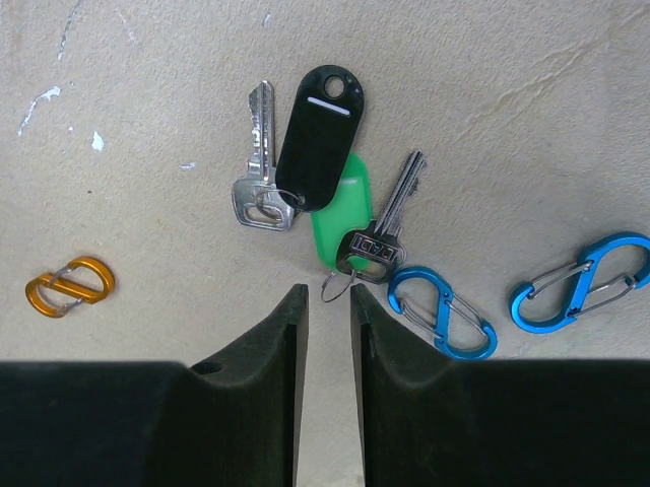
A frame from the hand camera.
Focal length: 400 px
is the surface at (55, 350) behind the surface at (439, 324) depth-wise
yes
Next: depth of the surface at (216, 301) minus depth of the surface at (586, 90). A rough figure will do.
65 mm
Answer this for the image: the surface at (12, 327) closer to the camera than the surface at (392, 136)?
no
